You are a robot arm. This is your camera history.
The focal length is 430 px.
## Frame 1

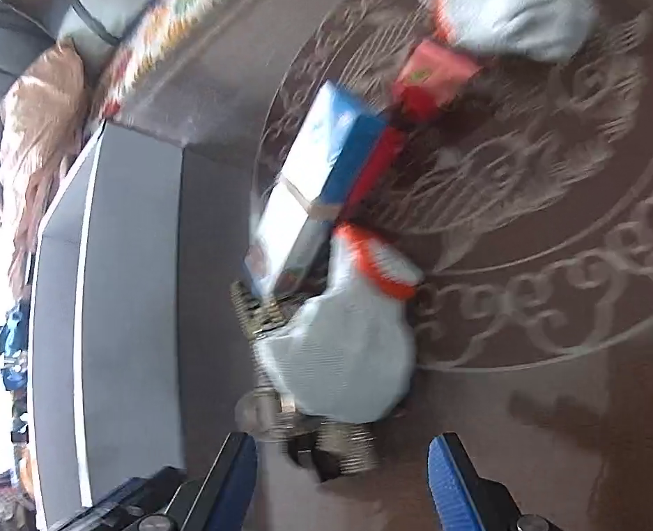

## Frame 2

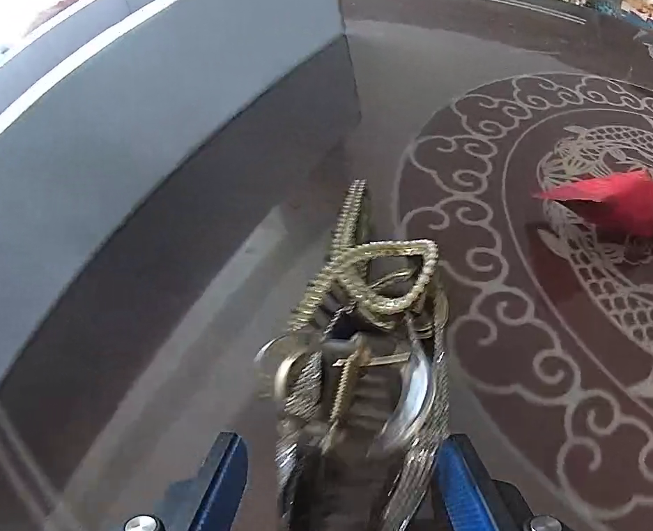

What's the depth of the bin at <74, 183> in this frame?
20.4 cm

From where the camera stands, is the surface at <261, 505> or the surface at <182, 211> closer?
the surface at <261, 505>

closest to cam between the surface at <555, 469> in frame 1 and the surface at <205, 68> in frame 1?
the surface at <555, 469> in frame 1

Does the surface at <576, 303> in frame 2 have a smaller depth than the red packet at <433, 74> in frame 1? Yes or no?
yes

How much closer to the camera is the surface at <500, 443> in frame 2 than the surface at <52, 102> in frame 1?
102.1 cm

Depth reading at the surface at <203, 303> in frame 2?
19.2 cm

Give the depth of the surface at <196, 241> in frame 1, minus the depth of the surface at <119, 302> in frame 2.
19.4 cm

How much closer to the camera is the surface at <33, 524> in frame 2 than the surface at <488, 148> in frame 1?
8.1 cm

